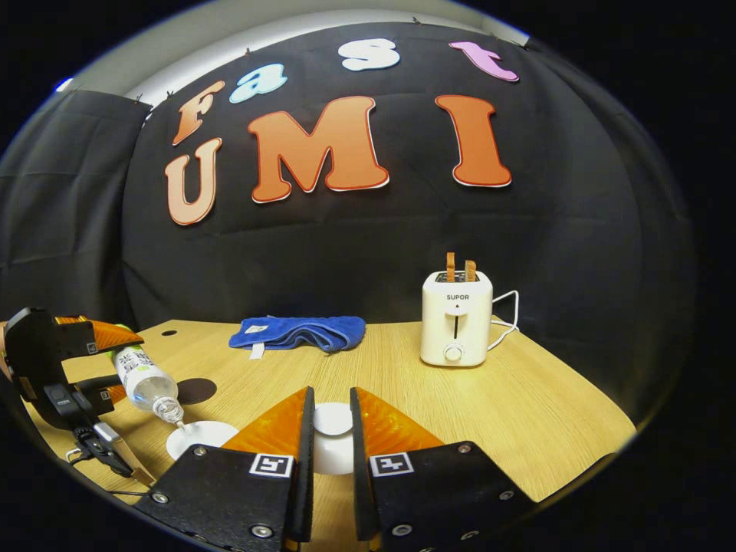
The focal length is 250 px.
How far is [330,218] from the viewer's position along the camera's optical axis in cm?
54.3

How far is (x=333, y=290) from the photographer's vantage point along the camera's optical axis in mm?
592

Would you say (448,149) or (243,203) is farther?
(243,203)

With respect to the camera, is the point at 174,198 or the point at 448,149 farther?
the point at 174,198

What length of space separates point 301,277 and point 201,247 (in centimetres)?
34.3

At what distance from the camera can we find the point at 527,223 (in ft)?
1.512

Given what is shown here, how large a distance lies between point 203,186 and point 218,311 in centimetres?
44.4

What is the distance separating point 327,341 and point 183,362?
13.00 inches

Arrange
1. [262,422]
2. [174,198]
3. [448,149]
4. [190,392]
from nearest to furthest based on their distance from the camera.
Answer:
1. [262,422]
2. [190,392]
3. [448,149]
4. [174,198]

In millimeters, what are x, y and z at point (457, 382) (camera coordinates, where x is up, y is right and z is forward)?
(-177, 141, 320)

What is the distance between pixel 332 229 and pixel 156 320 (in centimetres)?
82.1

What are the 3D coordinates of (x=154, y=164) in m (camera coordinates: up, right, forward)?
(0.518, -0.797, 0.574)

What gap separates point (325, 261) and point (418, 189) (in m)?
0.284

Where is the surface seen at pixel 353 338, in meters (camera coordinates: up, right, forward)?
(-0.147, -0.029, 0.492)

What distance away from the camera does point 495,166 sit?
441 millimetres

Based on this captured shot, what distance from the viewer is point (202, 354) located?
1.427 ft

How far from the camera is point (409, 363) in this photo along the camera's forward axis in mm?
407

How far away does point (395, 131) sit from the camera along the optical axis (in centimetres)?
46.6

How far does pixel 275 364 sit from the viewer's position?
0.419m

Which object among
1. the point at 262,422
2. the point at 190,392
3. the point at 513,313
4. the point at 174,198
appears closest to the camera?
the point at 262,422

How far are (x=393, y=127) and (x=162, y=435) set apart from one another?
0.764 m

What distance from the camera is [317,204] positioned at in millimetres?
539

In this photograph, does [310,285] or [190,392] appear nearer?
[190,392]
